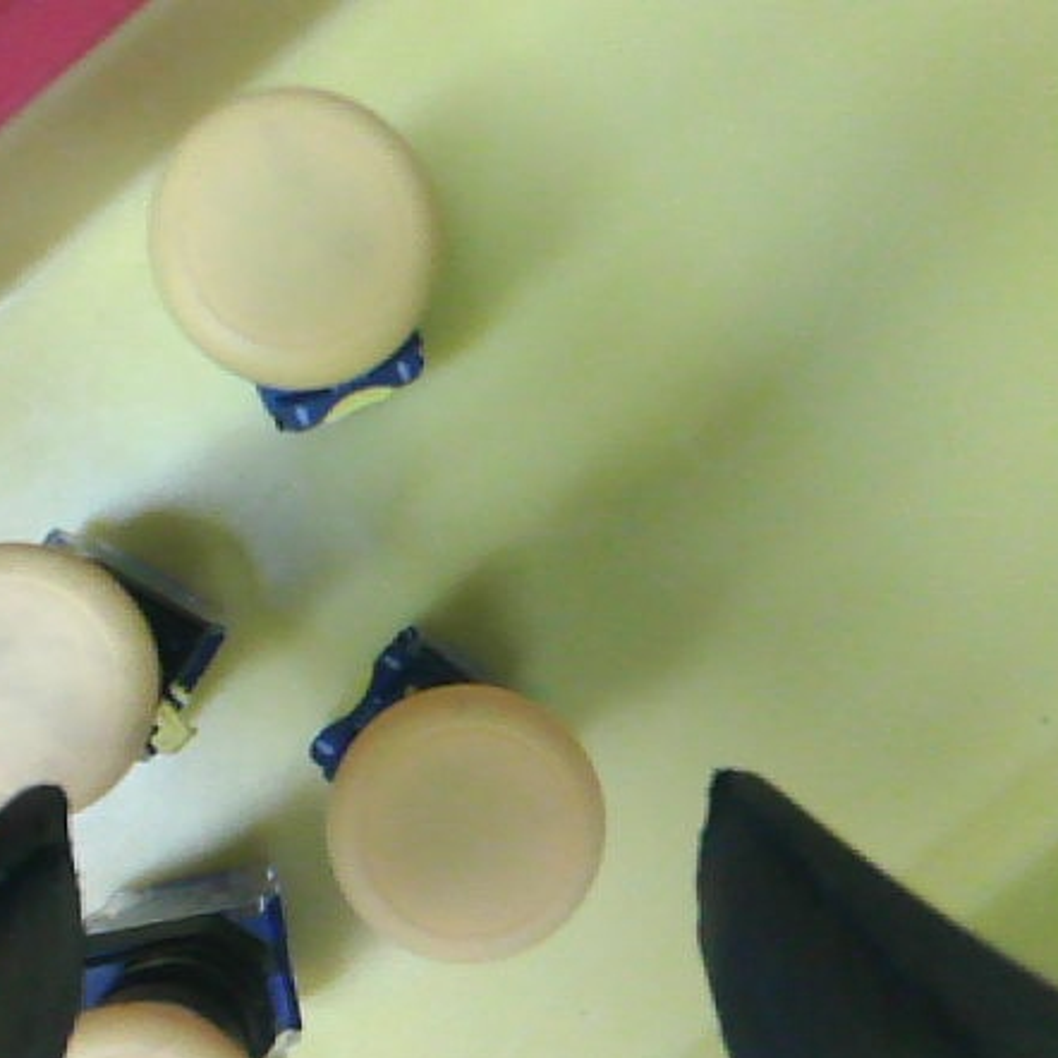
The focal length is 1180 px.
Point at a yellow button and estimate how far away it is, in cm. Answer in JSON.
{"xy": [293, 209], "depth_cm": 15.5}
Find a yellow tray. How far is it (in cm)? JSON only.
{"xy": [767, 460], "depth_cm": 23.2}
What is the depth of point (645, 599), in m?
0.23
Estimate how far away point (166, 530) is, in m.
0.23
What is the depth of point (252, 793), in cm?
23.4
